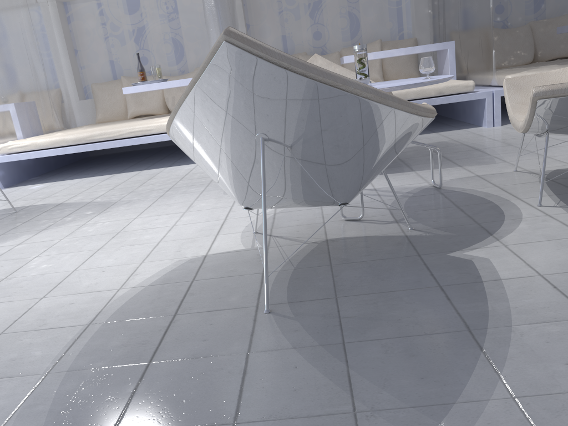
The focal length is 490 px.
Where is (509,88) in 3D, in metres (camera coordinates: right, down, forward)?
(1.13, -0.62, 2.47)

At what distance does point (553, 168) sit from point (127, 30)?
5.32 metres

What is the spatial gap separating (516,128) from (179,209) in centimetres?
174

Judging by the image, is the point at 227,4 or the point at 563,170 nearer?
the point at 563,170

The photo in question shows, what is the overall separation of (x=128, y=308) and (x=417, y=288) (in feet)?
2.87

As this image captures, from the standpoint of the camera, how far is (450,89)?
13.3 feet

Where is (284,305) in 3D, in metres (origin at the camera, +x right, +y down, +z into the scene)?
(0.00, 0.26, 1.40)

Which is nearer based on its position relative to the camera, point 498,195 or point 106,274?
point 106,274

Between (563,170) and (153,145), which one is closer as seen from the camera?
(563,170)

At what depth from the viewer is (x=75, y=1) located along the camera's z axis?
19.8ft

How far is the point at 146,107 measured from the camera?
5.96 metres

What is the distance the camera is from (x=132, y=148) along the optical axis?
6308 millimetres

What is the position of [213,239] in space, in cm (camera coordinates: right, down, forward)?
(-30, 11, 211)

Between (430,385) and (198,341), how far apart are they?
1.93ft

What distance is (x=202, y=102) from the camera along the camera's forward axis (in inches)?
53.4

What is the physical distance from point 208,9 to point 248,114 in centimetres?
308

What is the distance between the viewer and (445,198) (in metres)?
2.24

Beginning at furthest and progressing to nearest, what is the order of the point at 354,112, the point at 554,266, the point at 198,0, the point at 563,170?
1. the point at 198,0
2. the point at 563,170
3. the point at 554,266
4. the point at 354,112

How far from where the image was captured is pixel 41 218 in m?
2.99

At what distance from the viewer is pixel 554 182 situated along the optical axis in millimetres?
2244

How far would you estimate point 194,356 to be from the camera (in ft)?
3.92

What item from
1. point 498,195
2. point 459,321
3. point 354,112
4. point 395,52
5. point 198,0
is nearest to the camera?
point 459,321

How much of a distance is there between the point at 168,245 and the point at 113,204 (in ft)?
3.88
